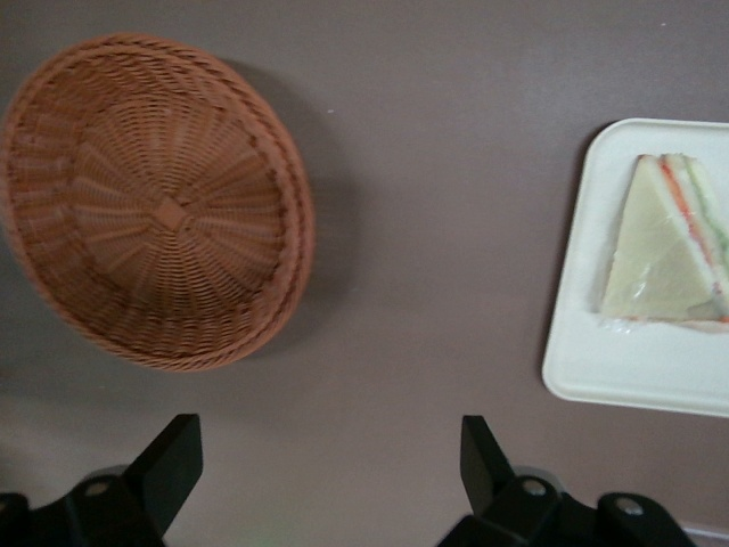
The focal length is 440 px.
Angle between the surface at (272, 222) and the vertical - 87°
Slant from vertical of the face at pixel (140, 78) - 28°
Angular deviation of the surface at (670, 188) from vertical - 88°
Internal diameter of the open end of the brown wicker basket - 27.1cm
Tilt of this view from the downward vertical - 19°
